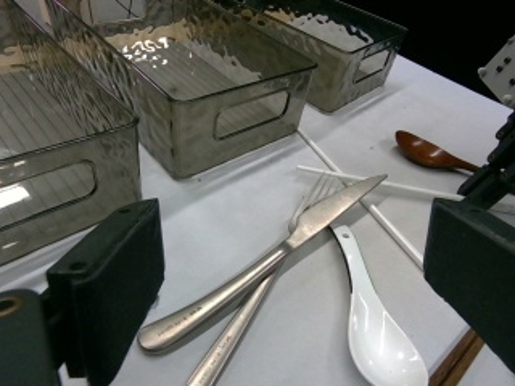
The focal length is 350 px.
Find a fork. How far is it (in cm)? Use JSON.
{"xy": [227, 338], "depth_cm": 20.6}
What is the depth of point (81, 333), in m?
0.063
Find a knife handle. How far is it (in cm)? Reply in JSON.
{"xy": [163, 333], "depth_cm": 20.1}
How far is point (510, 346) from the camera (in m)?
0.070
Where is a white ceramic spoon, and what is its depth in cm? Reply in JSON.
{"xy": [387, 357], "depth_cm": 20.1}
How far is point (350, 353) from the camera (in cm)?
21.5
